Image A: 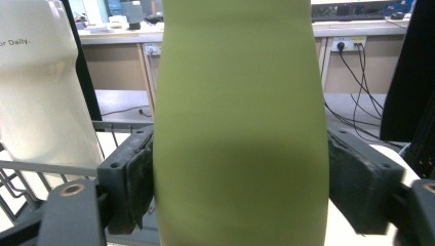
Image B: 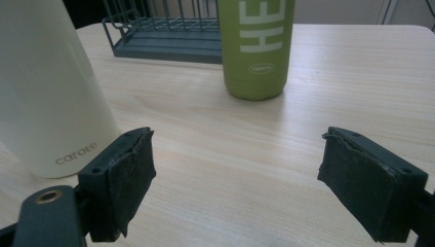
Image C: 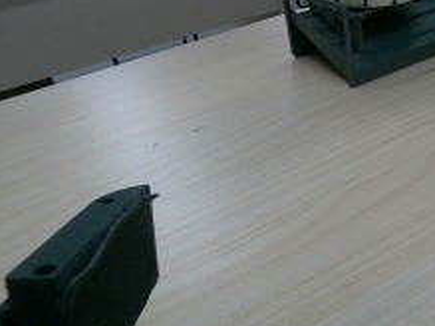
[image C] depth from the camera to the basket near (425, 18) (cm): 34.9
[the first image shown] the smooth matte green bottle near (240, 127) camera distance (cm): 6.4
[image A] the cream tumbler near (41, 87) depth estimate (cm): 19.4
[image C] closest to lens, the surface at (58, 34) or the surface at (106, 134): surface at (106, 134)
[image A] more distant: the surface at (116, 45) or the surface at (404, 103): surface at (116, 45)
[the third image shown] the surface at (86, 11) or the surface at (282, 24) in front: surface at (282, 24)
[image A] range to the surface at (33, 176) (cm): 22.6
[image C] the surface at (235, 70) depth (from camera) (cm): 40.8
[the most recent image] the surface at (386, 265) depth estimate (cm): 17.8
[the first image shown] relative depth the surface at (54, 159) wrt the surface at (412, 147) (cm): -90.6
